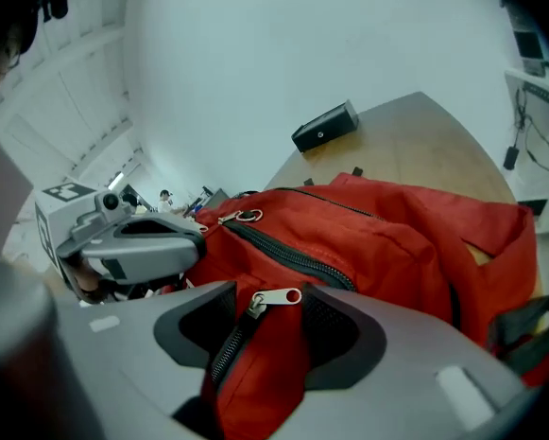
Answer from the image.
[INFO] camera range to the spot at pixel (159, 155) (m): 2.07
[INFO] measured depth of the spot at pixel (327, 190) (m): 0.17
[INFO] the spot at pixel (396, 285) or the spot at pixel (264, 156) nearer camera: spot at pixel (396, 285)
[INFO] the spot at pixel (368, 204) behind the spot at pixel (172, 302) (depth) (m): 0.09
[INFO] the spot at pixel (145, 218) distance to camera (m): 0.12
